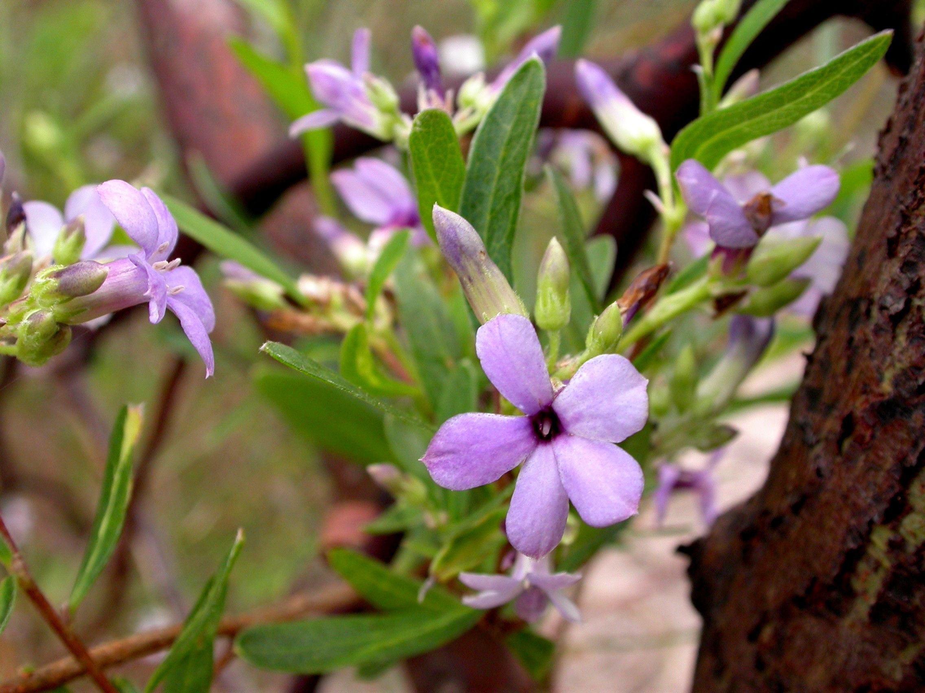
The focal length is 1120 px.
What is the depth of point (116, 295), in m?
0.113
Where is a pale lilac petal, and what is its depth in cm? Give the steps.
Location: (477, 449)
Edge pixels: (426, 466), (533, 430)
Apparent size = √((533 - 426)² + (466 - 430)²) = 113 px
True size ≈ 1.0 cm
Distance from the camera = focal length × true size / apparent size = 1120 × 1.0 / 113 = 9.9 cm
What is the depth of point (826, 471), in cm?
12.0
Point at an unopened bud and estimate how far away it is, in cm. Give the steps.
Location: (474, 268)
Edge pixels: (435, 204), (524, 317)
Apparent size = √((524 - 435)² + (317 - 204)²) = 144 px
True size ≈ 1.4 cm
Distance from the camera = focal length × true size / apparent size = 1120 × 1.4 / 144 = 10.9 cm
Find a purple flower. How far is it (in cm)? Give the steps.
Location: (546, 437)
Edge pixels: (476, 335), (611, 524)
Apparent size = √((611 - 476)² + (524 - 335)²) = 232 px
True size ≈ 2.1 cm
Distance from the camera = focal length × true size / apparent size = 1120 × 2.1 / 232 = 10.1 cm
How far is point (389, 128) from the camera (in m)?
0.149
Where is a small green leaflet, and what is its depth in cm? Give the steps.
Location: (351, 639)
Edge pixels: (239, 653), (481, 616)
Apparent size = √((481 - 239)² + (653 - 616)²) = 245 px
True size ≈ 3.1 cm
Distance from the camera = focal length × true size / apparent size = 1120 × 3.1 / 245 = 14.2 cm
